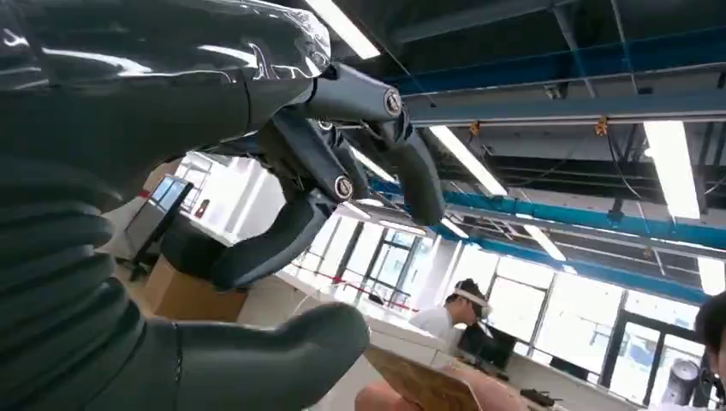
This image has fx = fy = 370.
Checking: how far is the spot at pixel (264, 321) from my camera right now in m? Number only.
0.942
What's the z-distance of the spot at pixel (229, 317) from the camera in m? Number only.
1.038
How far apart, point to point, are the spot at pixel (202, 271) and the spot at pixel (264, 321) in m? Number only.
0.218
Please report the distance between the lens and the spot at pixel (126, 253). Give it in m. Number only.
1.184
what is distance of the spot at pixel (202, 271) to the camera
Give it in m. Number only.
0.982
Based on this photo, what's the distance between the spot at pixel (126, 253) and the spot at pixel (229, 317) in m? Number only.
0.451
